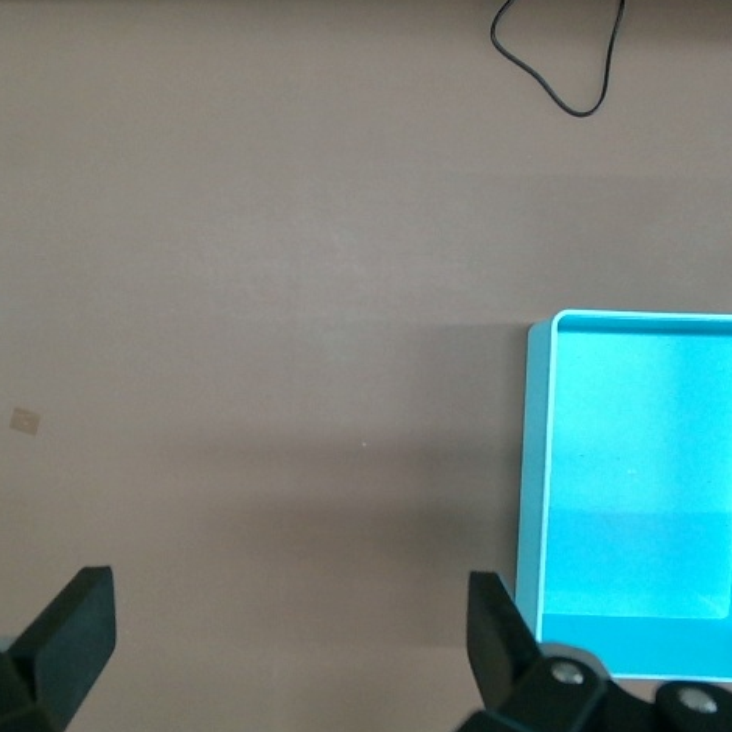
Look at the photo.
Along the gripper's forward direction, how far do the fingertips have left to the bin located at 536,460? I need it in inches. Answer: 15.2
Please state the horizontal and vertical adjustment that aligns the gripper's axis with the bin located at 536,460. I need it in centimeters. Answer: 19.9 right and 7.2 down
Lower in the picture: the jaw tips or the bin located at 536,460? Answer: the jaw tips
